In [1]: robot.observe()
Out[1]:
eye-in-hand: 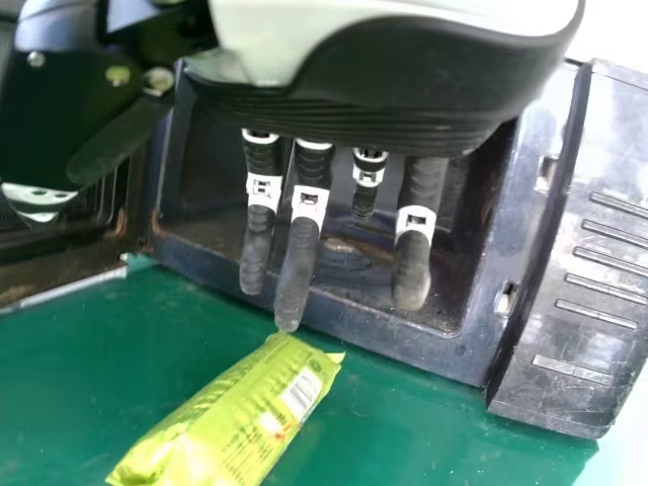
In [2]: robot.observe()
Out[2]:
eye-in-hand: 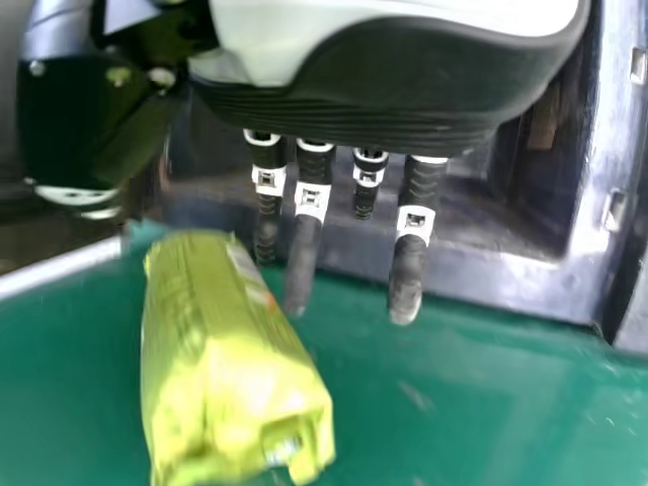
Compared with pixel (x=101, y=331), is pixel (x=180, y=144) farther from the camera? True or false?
true

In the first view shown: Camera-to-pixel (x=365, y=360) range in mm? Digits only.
288

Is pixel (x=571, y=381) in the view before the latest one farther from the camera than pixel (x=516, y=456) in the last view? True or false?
true

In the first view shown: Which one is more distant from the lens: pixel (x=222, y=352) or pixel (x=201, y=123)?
pixel (x=201, y=123)

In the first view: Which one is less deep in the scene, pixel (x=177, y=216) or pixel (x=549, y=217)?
pixel (x=549, y=217)

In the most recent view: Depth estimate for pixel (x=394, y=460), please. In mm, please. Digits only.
116

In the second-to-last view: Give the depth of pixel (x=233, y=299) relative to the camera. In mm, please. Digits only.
343

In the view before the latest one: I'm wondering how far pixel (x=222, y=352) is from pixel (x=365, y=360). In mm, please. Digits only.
114

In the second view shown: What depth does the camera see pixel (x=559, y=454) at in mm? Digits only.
114

